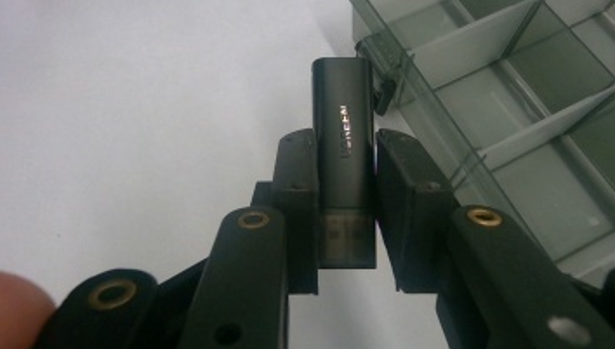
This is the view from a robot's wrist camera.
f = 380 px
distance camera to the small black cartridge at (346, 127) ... 97 mm
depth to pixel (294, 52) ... 201 mm
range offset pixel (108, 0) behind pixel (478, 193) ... 85 mm
